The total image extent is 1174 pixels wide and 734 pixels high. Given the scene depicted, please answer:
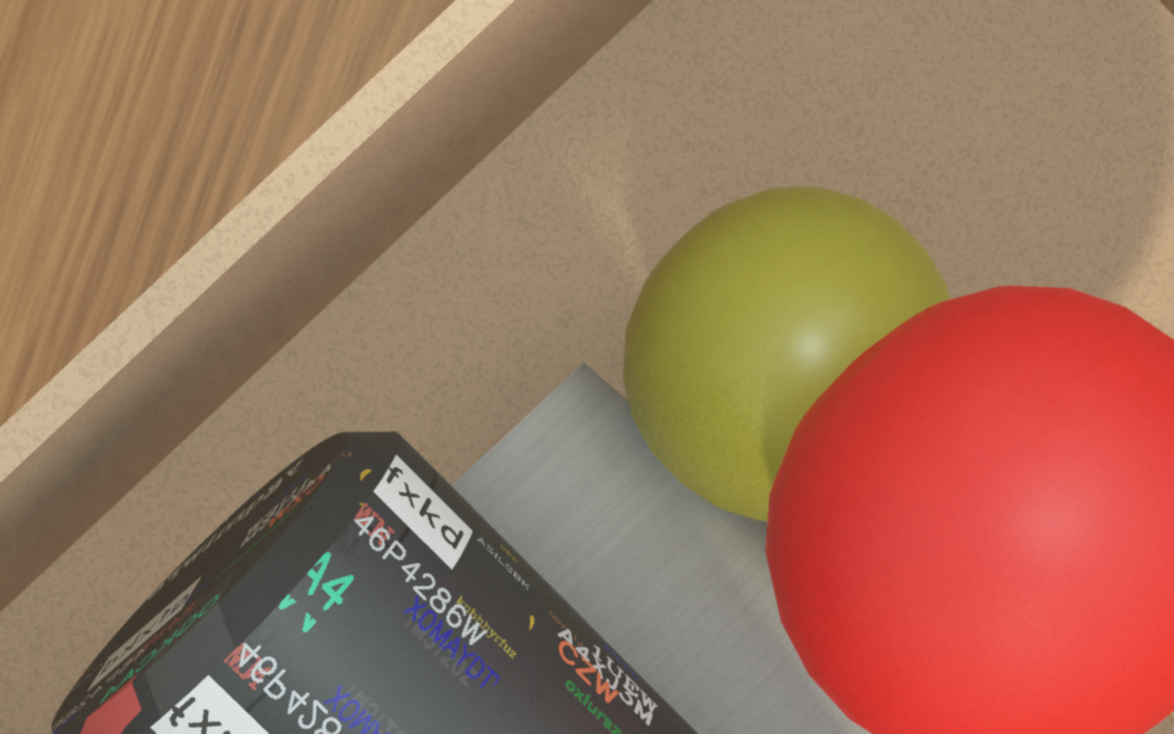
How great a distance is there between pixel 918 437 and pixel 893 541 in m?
0.02

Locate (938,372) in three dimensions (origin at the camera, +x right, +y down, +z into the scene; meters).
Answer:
(0.054, 0.001, 0.452)

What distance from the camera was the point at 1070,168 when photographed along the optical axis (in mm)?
592

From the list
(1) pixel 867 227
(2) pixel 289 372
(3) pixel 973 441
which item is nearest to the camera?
(3) pixel 973 441

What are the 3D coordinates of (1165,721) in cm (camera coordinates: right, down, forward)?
(11.7, 7.2, 59.1)

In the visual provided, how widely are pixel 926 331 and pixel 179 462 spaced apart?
0.19 m

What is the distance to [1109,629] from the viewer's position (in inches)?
17.36

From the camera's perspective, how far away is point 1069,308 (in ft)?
1.51

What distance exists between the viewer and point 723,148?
592 mm

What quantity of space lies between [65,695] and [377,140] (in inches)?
7.82

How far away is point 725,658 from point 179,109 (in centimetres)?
16.5

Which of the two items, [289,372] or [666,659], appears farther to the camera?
[289,372]

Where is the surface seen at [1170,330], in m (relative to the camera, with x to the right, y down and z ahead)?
(0.118, -0.007, 0.592)

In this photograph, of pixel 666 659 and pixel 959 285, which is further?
pixel 959 285

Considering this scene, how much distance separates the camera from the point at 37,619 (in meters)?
0.59

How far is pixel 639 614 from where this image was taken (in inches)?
20.85

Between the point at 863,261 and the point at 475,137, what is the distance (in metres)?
0.08

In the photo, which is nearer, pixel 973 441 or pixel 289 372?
pixel 973 441

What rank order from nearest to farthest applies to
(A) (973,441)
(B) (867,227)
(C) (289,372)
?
(A) (973,441) → (B) (867,227) → (C) (289,372)

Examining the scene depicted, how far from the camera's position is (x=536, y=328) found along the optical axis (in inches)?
23.29

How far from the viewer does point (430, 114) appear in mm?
460

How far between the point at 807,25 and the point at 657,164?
0.136 ft

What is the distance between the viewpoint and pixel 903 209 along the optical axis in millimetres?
592
